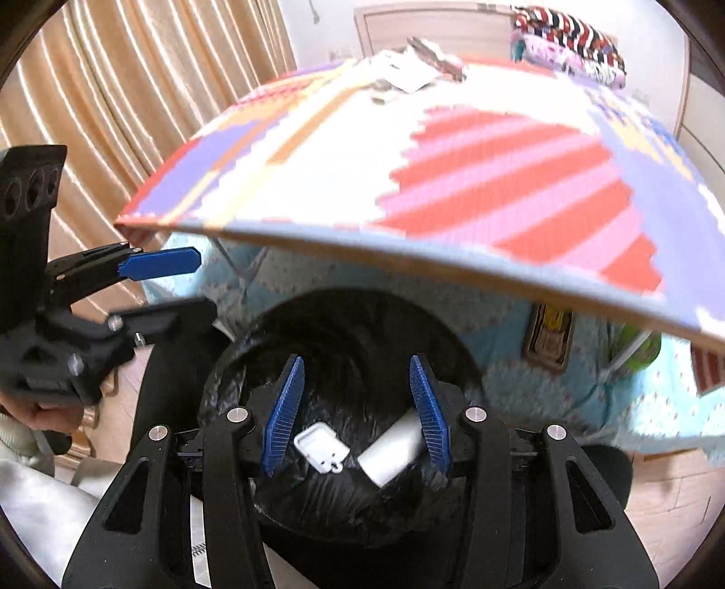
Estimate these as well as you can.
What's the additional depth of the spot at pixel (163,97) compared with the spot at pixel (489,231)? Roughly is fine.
Approx. 73 centimetres
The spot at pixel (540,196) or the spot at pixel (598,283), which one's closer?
The spot at pixel (598,283)
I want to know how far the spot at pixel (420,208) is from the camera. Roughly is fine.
Approx. 15 centimetres
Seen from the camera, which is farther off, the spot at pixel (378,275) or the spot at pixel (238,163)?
The spot at pixel (378,275)
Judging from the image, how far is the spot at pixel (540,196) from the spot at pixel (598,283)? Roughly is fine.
Approx. 7 centimetres
